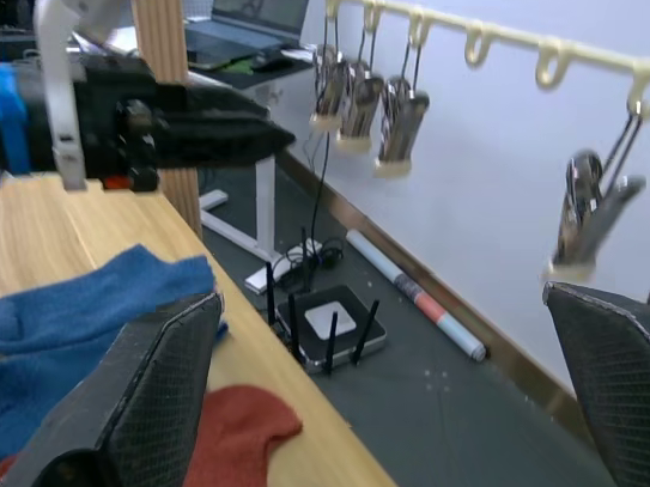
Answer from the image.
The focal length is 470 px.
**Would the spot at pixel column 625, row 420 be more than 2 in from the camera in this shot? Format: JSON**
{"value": true}

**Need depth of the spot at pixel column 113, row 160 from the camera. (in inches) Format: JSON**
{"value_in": 9.1}

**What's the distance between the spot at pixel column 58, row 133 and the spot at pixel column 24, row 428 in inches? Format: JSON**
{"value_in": 7.4}

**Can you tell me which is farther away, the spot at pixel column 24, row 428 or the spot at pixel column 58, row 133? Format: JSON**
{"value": "spot at pixel column 24, row 428"}

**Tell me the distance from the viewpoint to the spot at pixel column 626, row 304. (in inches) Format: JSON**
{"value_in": 3.1}

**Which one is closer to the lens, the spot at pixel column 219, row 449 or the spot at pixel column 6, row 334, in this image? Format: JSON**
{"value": "spot at pixel column 219, row 449"}

